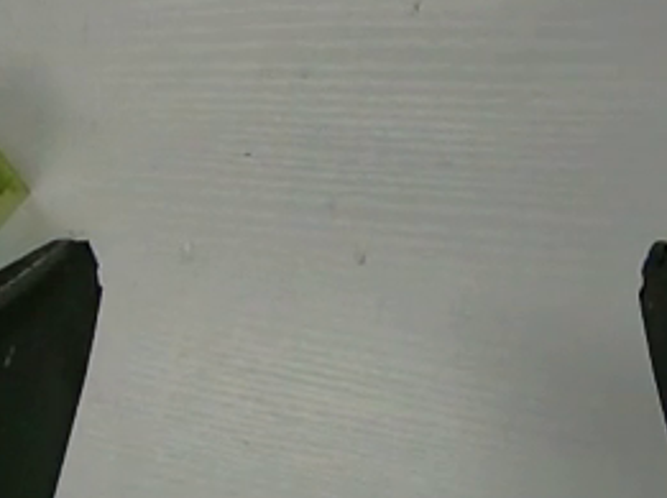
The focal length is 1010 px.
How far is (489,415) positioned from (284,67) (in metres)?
0.106

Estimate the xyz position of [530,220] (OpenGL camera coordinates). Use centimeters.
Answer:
(4.9, 0.7, -25.2)

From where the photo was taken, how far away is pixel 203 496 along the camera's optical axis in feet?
1.007

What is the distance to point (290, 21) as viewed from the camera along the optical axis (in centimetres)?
26.5

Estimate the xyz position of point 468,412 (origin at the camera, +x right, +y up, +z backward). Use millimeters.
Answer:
(36, -42, -269)

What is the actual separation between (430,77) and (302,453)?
11.2 cm

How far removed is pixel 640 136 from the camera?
237 mm

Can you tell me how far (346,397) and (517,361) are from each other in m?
0.050

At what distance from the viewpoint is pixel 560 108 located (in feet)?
0.796

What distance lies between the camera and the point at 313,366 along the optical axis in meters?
0.284

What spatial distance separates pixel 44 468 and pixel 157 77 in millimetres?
169

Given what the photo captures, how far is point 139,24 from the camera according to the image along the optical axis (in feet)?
0.927

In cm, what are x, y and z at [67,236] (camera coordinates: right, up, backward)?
(-8.0, 0.4, -30.7)

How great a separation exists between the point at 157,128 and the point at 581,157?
0.120m

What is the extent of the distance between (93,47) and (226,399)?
0.109m

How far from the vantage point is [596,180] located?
0.243 m

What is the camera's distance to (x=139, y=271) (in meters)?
0.299

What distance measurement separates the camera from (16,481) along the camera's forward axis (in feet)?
0.406
